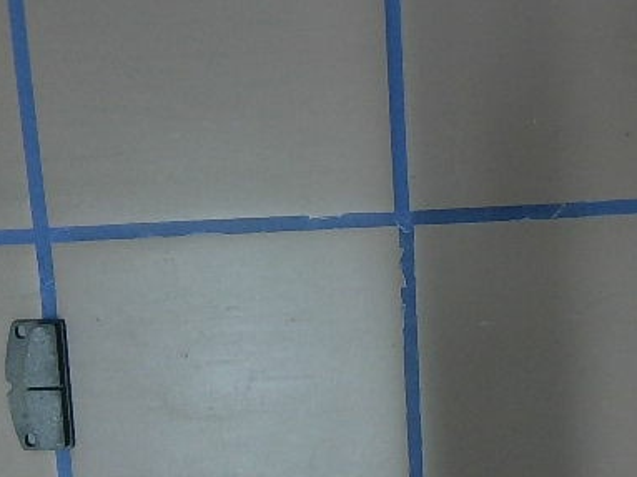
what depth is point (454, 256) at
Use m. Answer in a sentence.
Point (454, 256) appears at a camera distance of 0.509m.
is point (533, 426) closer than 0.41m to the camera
Nope
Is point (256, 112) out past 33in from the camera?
Nope
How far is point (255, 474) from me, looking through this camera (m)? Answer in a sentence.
From the lens, point (255, 474) is about 0.539m away.
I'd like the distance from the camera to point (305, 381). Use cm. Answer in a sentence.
Looking through the camera, point (305, 381) is about 52.7cm away.
